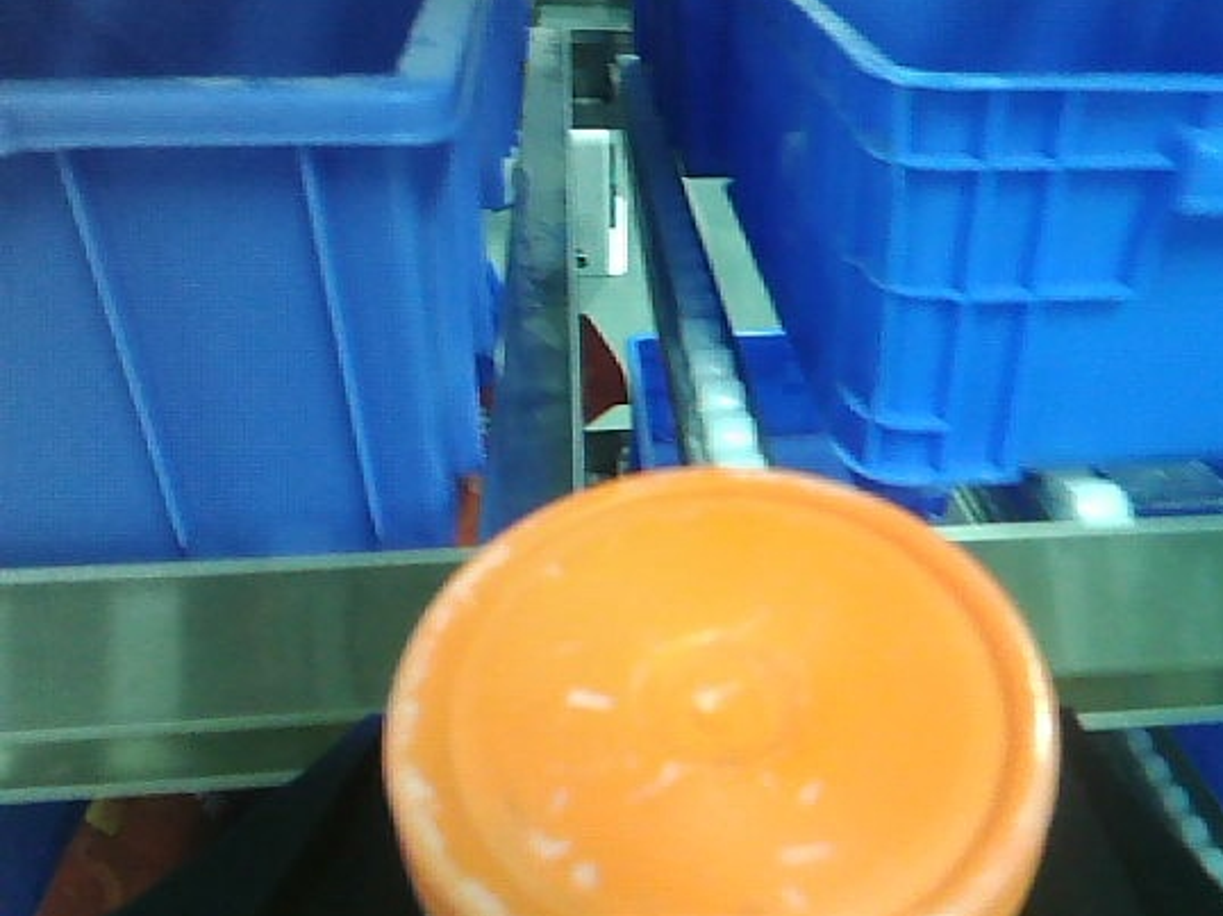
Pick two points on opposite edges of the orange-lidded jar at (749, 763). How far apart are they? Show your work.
True span ≈ 4.9 cm
Opposite edges: (385, 763), (1058, 763)
Span in the image = 1058 − 385 = 673 px
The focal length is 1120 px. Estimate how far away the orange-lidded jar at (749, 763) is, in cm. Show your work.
Depth = focal length × true span ÷ span in the image = 1120 × 4.9 ÷ 673 = 8.2 cm
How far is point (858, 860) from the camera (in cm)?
7.7
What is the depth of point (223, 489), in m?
0.370
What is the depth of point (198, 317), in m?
0.335
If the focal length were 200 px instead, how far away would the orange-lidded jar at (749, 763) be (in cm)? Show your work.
Depth = focal length × true span ÷ span in the image = 200 × 4.9 ÷ 673 = 1.5 cm
